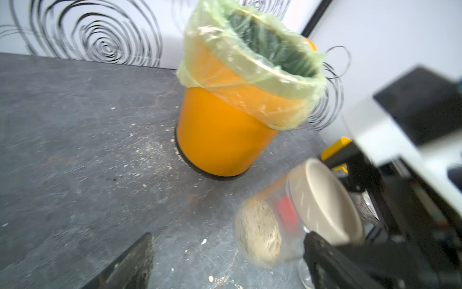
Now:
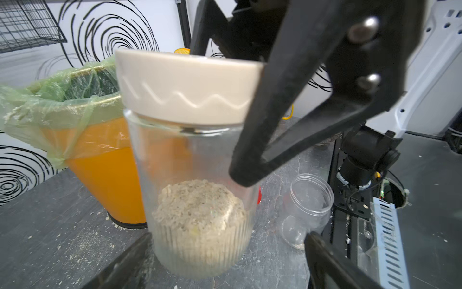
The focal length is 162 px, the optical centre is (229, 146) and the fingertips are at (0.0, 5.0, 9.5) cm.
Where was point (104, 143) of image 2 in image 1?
[244, 103]
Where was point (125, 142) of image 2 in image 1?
[259, 114]
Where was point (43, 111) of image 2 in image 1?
[234, 48]
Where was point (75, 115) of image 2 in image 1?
[256, 72]
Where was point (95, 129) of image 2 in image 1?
[253, 91]
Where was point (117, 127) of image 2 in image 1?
[269, 100]
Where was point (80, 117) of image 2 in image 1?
[257, 77]
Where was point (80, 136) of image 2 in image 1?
[238, 87]
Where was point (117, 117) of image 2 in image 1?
[277, 95]
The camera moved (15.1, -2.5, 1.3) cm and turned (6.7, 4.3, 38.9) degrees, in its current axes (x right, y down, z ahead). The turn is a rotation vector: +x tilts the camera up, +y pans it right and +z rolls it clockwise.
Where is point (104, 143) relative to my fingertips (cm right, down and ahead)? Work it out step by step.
Same point in image 1: (244, 103)
Lens distortion: small
Corrected for the turn = (244, 103) rotated by (-6.7, -4.3, -38.9) degrees = (209, 125)
Parallax in x = 209 - 104 = 105 px
Pixels from centre = 209 - 229 = -20 px
Depth = (focal length × move right - pixels from centre × move ahead) / parallax = (162 × 15.1 - (-20) × 1.3) / 105 = (2446.2 - (-26)) / 105 = 2472.2 / 105 = 23.5 cm
Right of the camera ≈ -18.3 cm
Down from the camera ≈ -0.3 cm
Offset = (right, down, depth) - fingertips = (-18.3, -0.3, 23.5) - (0.0, 5.0, 9.5) = (-18.3, -5.3, 14.0) cm
Would closing now pinch that exact spot? no
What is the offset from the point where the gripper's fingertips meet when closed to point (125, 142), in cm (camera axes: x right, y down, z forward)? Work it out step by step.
Same point in image 1: (259, 114)
Lens distortion: small
Corrected for the turn = (259, 114) rotated by (-6.7, -4.3, -38.9) degrees = (227, 125)
Parallax in x = 227 - 125 = 102 px
Pixels from centre = 227 - 229 = -2 px
Depth = (focal length × move right - pixels from centre × move ahead) / parallax = (162 × 15.1 - (-2) × 1.3) / 102 = (2446.2 - (-2.6)) / 102 = 2448.8 / 102 = 24.0 cm
Right of the camera = (x - centre x) × depth / focal length = (125 - 229) × 24.0 / 162 = -15.4 cm
Down from the camera = (y - centre y) × depth / focal length = (142 - 146) × 24.0 / 162 = -0.6 cm
Offset = (right, down, depth) - fingertips = (-15.4, -0.6, 24.0) - (0.0, 5.0, 9.5) = (-15.4, -5.6, 14.5) cm
Would closing now pinch that exact spot? no
